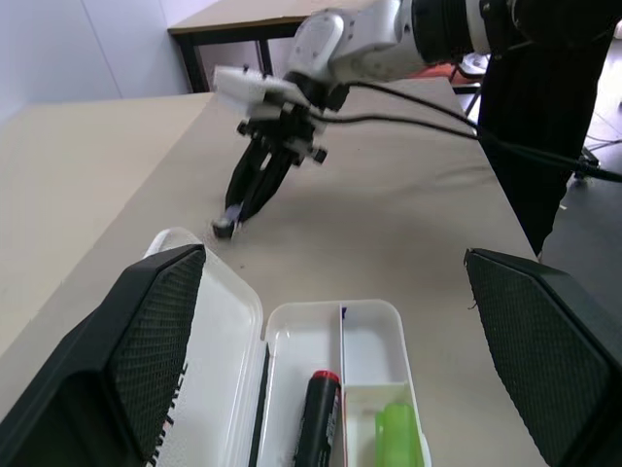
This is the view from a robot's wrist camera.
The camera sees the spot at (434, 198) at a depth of 36.9 cm.
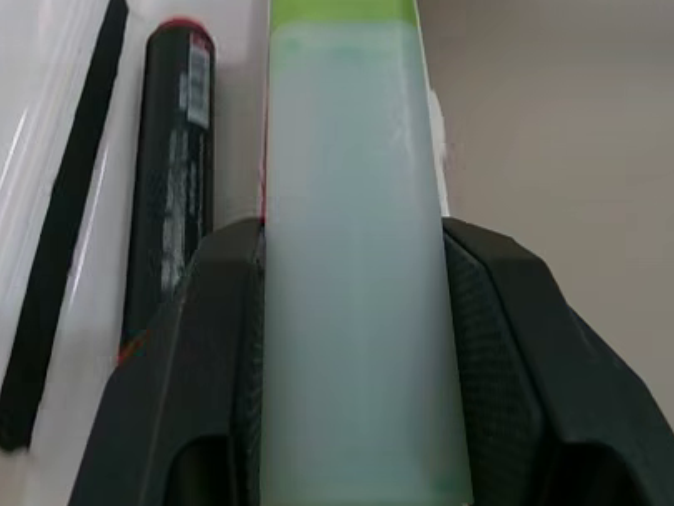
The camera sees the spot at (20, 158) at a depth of 14.8 cm.
